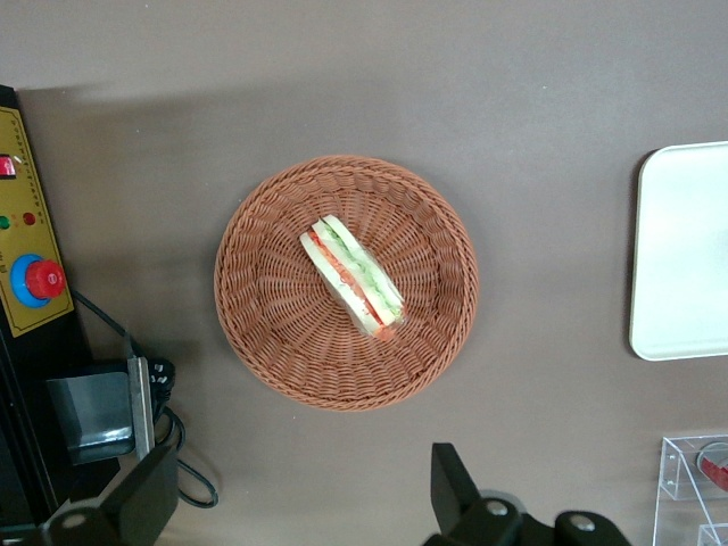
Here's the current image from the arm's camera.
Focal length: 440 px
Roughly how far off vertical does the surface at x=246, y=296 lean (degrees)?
33 degrees.
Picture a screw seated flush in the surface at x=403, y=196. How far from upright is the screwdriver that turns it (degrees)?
64 degrees.
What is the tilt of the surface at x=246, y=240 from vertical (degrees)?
29 degrees.
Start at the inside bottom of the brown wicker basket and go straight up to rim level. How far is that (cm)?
4 cm.
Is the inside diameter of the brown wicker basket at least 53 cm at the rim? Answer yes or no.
No.
